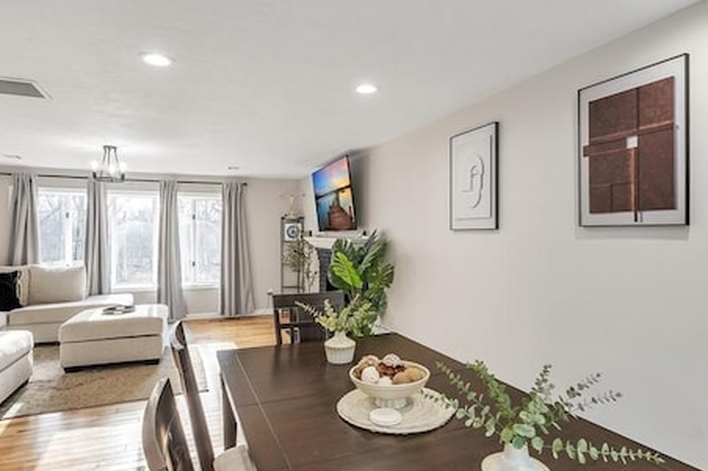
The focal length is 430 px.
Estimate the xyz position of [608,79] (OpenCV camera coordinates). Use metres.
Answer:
(1.27, -0.78, 2.18)

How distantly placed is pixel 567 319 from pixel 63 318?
5.53m

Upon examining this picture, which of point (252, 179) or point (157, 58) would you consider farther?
point (252, 179)

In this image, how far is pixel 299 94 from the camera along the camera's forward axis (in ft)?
9.74

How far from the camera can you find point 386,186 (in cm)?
449

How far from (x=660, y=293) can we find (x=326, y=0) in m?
1.92

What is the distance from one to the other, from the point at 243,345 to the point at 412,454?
14.8 ft

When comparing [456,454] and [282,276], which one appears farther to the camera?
[282,276]

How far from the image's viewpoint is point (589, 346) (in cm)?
225

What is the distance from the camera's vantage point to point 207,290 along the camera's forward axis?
707 cm

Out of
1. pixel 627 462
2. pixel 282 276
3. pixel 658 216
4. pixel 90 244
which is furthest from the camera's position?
pixel 282 276

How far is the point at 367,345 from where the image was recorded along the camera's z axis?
2.37 metres

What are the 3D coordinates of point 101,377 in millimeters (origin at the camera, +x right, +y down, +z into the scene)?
(-2424, 1368, 4134)

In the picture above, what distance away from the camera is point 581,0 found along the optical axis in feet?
5.86

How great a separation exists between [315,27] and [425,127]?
1962mm

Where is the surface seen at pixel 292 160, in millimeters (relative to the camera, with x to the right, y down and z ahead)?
(-785, -946, 5515)

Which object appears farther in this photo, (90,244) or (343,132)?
(90,244)

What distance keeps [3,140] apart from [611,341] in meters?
5.39

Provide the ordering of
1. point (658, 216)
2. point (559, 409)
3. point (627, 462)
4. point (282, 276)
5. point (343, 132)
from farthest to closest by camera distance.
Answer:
point (282, 276), point (343, 132), point (658, 216), point (627, 462), point (559, 409)

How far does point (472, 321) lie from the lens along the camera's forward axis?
3147 millimetres

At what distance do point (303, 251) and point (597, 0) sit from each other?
19.2ft

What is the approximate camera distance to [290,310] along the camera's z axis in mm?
2648

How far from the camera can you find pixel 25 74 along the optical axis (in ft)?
8.40
